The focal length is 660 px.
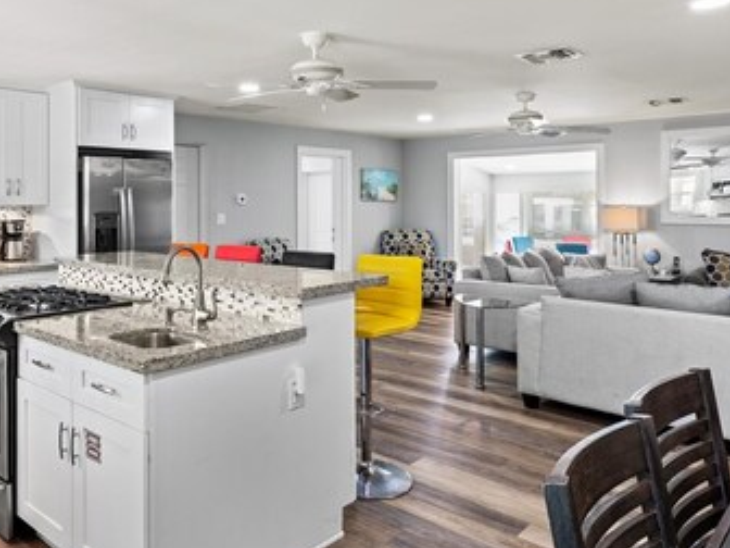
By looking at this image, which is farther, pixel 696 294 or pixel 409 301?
pixel 696 294

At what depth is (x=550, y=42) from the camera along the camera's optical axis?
393 centimetres

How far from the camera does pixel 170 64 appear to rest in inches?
160

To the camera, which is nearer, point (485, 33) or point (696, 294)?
point (485, 33)

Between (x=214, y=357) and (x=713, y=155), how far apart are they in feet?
22.5

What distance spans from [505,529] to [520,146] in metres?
6.25

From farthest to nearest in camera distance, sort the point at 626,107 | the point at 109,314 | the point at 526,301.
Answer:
the point at 626,107 → the point at 526,301 → the point at 109,314

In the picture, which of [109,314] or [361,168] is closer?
[109,314]

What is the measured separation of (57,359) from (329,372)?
1.10 m

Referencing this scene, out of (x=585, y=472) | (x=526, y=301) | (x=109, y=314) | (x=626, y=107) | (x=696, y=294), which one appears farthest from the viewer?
(x=626, y=107)

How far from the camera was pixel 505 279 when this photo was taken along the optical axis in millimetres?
5993

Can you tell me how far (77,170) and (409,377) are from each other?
9.89 feet

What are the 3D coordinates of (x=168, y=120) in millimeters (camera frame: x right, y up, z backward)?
(-1669, 1299, -5310)

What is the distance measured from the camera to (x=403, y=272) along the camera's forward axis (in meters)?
3.40

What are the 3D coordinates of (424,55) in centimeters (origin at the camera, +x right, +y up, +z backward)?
(36, 137, -414)

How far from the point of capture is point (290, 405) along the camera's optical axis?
260 cm

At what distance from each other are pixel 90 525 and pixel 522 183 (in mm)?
8853

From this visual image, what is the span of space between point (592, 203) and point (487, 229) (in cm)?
151

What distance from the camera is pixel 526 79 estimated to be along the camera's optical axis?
5.05m

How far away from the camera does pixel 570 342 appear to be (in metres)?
4.60

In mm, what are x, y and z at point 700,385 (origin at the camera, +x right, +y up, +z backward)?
(781, -256, -1795)

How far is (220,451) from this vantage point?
232cm

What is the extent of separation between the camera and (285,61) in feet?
13.7
